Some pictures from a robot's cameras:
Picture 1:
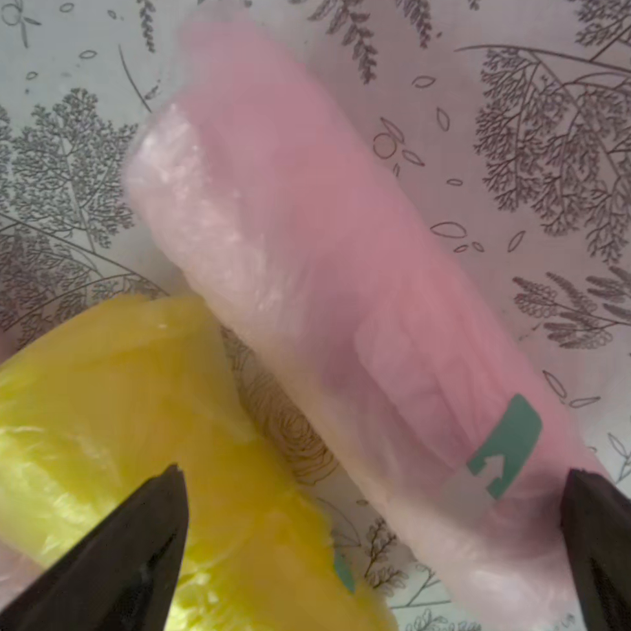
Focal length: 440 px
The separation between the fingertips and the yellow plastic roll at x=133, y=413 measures 7 cm.
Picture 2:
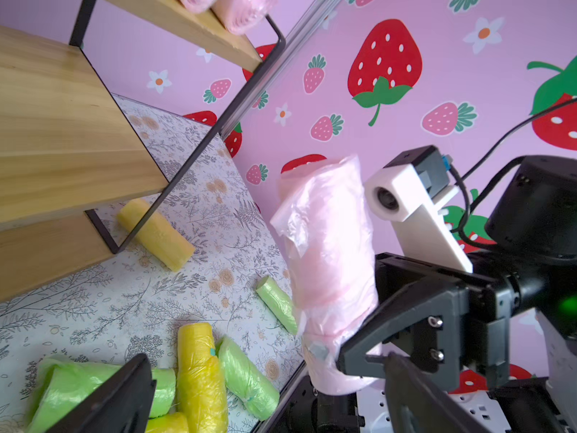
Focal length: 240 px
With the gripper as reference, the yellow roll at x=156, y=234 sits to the left.
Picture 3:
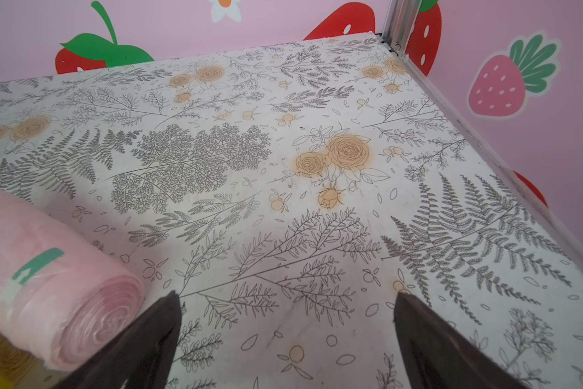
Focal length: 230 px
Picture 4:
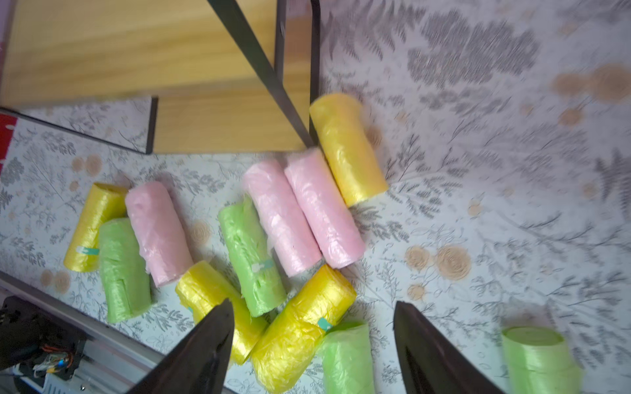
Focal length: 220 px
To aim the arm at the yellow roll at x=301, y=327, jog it 1 cm left and 16 cm down.
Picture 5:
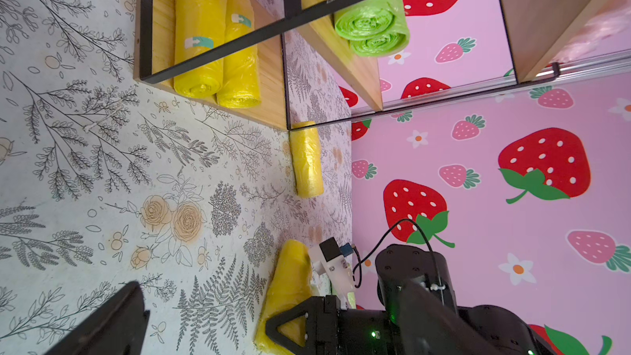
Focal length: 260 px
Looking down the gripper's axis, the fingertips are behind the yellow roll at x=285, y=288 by 18 cm.
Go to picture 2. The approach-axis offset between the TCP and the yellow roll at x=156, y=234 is 29 cm.
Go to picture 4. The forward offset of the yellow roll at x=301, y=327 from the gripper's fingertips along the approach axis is 10 cm.
